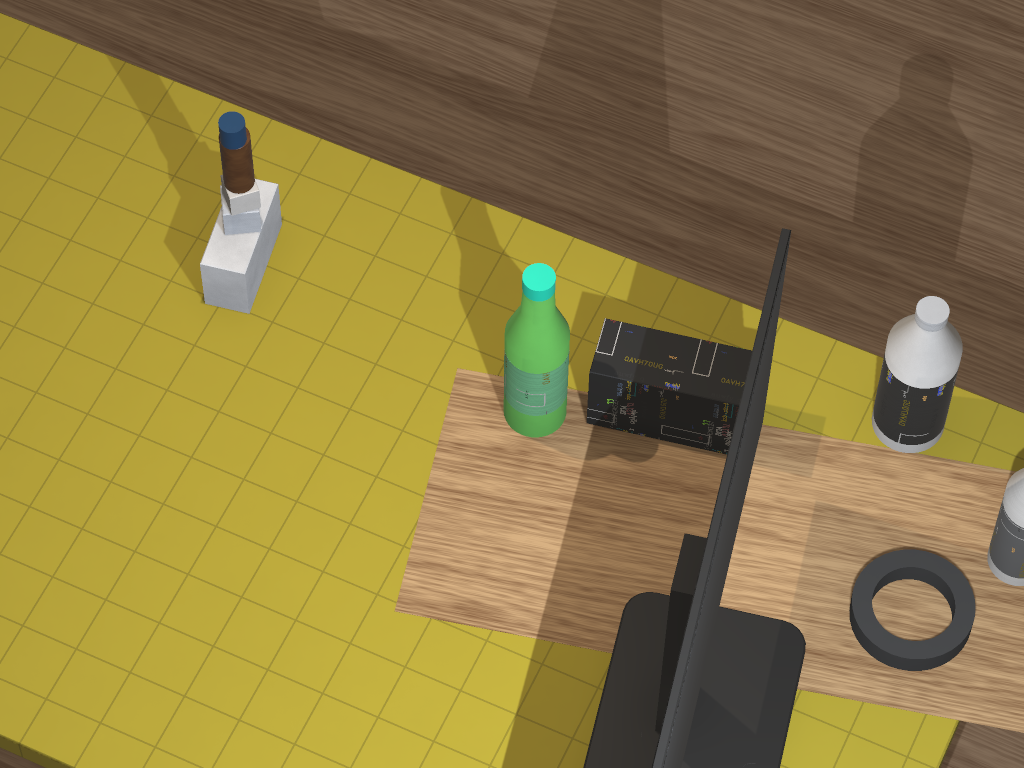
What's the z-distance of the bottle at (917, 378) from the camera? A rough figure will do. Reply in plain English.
The distance from the camera to the bottle at (917, 378) is 2.9 m.
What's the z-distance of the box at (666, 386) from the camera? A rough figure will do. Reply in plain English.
The distance from the camera to the box at (666, 386) is 3.0 m.
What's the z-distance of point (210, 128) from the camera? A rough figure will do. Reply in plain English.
The distance from the camera to point (210, 128) is 3.2 m.
